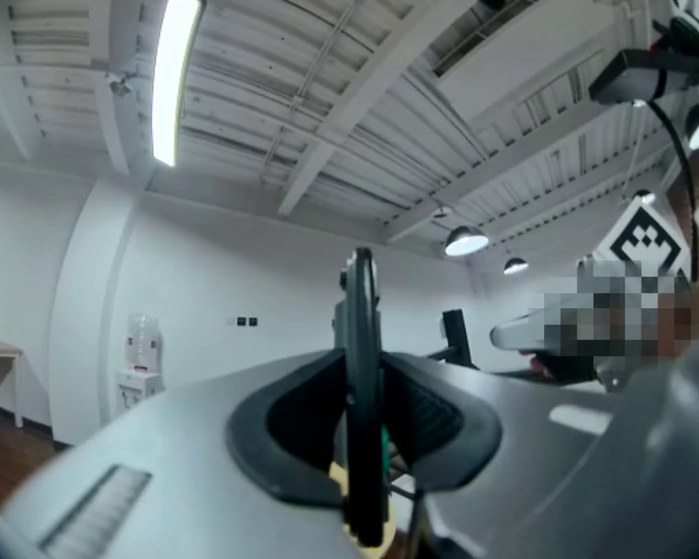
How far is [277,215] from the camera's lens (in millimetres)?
2322

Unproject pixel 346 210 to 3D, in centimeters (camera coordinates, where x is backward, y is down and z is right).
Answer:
(-285.0, -99.8, -5.1)

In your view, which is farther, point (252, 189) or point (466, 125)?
point (252, 189)

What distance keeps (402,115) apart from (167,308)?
2723mm

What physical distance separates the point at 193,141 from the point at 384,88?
70.37 inches

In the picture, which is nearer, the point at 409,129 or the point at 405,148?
the point at 409,129

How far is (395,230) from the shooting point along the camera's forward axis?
3133 millimetres

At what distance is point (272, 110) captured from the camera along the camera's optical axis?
1306mm

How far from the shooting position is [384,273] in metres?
3.16

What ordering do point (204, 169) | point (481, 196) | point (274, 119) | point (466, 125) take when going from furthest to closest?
point (481, 196), point (204, 169), point (466, 125), point (274, 119)

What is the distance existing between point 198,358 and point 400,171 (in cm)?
284.4

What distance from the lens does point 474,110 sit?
3.481 ft

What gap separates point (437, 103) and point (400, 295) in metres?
2.62

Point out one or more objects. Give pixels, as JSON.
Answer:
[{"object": "calculator", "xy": [359, 388]}]

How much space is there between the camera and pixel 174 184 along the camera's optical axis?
5.454ft

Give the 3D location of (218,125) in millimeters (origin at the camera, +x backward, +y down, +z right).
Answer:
(-1339, -1329, -1177)

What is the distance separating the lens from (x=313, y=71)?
1.03 meters

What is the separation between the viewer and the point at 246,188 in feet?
7.03
